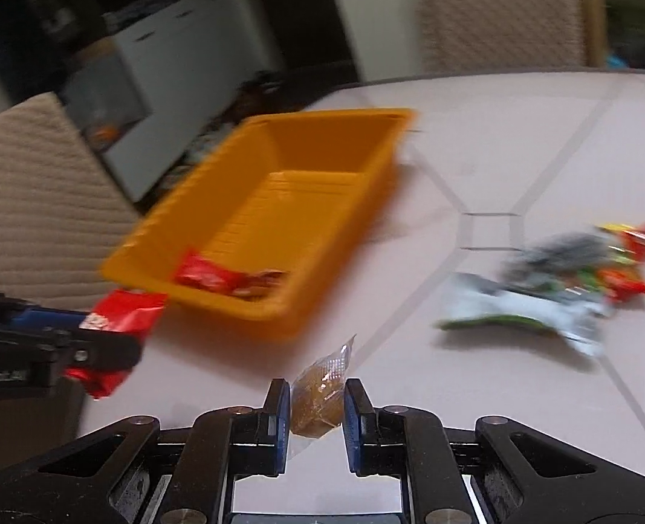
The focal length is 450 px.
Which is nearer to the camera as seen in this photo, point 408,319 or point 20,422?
point 408,319

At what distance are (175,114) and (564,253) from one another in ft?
8.084

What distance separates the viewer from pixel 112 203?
3.294 feet

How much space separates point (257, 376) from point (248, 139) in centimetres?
29.7

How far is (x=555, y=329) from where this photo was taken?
0.259 m

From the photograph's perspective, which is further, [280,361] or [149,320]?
[280,361]

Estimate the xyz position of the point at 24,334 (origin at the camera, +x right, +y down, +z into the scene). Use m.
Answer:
(-0.113, 0.026, 0.142)

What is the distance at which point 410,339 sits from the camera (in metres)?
0.313

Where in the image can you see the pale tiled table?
[527, 147]

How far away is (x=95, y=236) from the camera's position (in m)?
0.972

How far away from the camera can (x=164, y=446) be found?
0.081 metres

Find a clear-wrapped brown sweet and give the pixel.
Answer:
(316,396)

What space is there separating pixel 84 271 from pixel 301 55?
8.792ft

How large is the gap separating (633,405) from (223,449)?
0.260 m

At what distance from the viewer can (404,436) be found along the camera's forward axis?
3.43 inches

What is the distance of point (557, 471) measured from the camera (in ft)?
0.226

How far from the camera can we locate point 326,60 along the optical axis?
10.018 feet

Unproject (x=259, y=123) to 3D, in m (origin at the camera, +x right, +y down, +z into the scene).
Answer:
(-0.074, -0.165, 0.517)

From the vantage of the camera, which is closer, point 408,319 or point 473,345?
point 473,345
